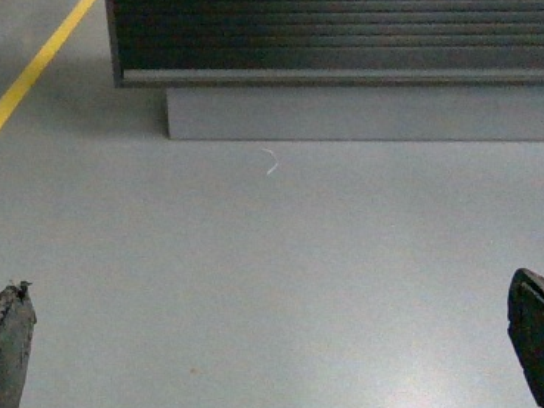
Q1. Depth comparison between the surface at (521,9) and the surface at (543,292): which is farther?
A1. The surface at (521,9)

Q2. Depth comparison between the surface at (14,261) and the surface at (114,46): which is farther?
A2. The surface at (114,46)

Q3. Depth comparison between the surface at (535,302) and the surface at (195,55): which is farther?
A3. The surface at (195,55)

